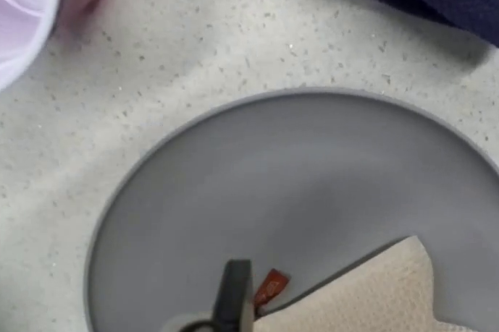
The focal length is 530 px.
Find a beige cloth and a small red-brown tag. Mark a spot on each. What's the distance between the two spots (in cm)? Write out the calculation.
Beige cloth: pixel (367, 318), depth ≈ 29.4 cm
Small red-brown tag: pixel (270, 288), depth ≈ 31.4 cm
Offset across the image ≈ 5.7 cm
Depth offset = 31.4 − 29.4 = 2.0 cm
Straight-line distance = √(offset across the image² + depth offset²) = √(5.7² + 2.0²) = 6.0 cm
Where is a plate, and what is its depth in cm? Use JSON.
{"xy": [298, 158], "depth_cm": 28.7}
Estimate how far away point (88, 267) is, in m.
0.293
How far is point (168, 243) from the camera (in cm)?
30.4
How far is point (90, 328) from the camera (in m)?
0.309
